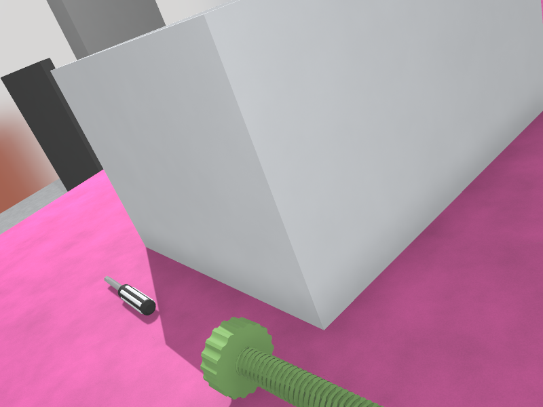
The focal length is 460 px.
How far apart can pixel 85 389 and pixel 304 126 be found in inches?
10.39

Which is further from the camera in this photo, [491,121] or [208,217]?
[491,121]

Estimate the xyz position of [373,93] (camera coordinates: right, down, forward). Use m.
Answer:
(0.073, -0.078, 0.328)

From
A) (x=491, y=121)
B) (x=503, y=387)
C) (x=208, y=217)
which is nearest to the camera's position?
(x=503, y=387)

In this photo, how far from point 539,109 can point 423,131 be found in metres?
0.23

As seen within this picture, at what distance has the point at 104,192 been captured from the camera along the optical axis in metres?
0.82

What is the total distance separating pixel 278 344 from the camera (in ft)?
1.08

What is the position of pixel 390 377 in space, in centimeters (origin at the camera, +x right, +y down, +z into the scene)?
(7.1, 10.3, 27.2)

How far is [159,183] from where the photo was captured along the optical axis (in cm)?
40.9

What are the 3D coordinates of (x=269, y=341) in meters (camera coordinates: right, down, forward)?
(-0.001, 0.091, 0.303)

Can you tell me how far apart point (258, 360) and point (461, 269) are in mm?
164

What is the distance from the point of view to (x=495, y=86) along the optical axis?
0.44 metres

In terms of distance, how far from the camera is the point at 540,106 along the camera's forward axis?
0.51 metres

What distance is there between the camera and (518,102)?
0.47 metres

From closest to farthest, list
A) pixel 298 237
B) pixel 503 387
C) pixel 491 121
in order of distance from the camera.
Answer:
pixel 503 387, pixel 298 237, pixel 491 121

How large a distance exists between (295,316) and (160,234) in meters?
0.20

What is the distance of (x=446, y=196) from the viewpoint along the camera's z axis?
407 mm

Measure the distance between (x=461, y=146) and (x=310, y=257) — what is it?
0.20 metres

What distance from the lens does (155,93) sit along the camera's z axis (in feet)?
1.05

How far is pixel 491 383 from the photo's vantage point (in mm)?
246

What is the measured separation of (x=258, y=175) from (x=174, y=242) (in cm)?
21.6

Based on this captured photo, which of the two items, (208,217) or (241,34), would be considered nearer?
(241,34)

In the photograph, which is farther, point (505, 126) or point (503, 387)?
point (505, 126)
